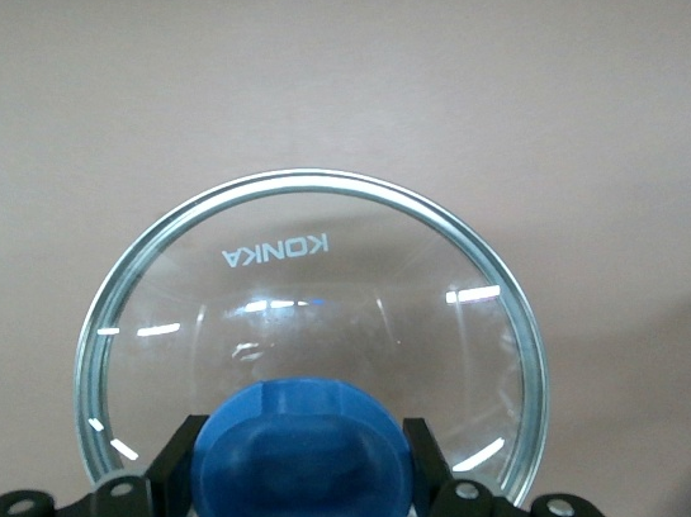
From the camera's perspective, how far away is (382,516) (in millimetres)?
129

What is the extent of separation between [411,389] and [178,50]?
10.99 inches

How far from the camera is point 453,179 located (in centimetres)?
34.7

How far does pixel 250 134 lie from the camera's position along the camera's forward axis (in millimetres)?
341

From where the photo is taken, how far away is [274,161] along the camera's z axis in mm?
344

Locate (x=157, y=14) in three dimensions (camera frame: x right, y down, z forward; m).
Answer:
(-0.128, -0.167, 0.330)

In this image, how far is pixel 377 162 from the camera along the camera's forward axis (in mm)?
345

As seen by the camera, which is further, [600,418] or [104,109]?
[600,418]

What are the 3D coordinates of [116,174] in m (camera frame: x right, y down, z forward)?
(-0.163, -0.060, 0.344)

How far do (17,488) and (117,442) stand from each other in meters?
0.27

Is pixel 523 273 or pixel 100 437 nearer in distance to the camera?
pixel 100 437

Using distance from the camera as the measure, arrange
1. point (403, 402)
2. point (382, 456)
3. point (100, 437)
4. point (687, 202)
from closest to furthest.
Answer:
point (382, 456) → point (100, 437) → point (403, 402) → point (687, 202)

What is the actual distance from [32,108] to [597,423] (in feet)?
1.55

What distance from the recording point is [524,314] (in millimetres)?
183

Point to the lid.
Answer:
(309,266)

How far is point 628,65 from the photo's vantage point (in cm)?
33.7

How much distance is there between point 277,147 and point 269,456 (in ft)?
0.82

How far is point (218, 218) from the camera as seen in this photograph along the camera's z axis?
278 millimetres
